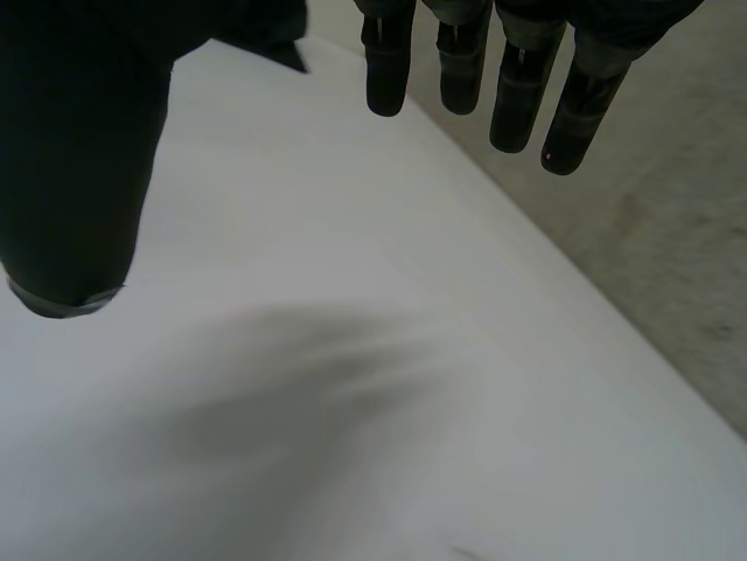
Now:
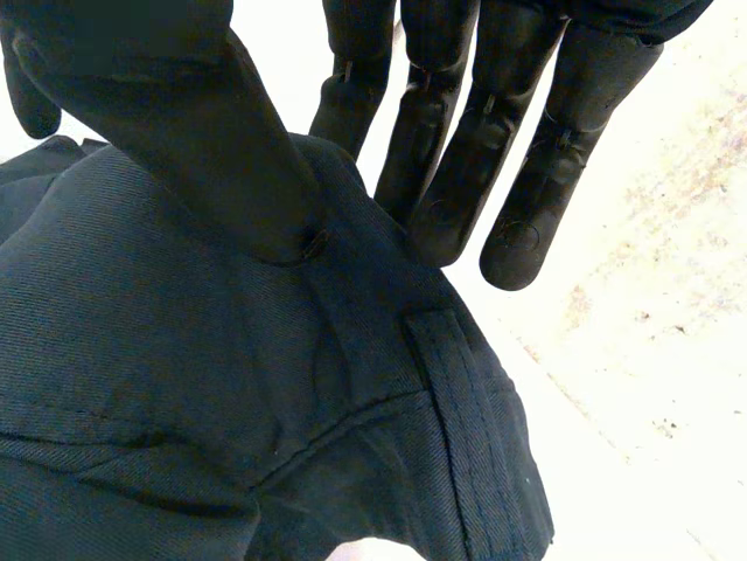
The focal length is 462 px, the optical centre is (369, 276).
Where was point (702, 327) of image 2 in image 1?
out of view
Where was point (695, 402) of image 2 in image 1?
out of view
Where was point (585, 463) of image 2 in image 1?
[646, 364]
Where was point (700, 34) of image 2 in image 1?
out of view
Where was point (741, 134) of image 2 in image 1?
out of view
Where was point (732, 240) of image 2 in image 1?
out of view
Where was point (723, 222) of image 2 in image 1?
out of view
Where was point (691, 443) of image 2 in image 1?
out of view
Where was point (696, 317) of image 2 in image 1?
out of view
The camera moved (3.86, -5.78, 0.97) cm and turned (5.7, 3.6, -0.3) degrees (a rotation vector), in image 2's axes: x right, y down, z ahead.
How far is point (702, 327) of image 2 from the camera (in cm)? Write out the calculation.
Match in image 1: out of view, so can't triangulate
Depth by eye ≈ 54.5 cm
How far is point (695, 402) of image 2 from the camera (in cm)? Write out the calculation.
Match in image 1: out of view, so can't triangulate
Depth by eye ≈ 54.6 cm
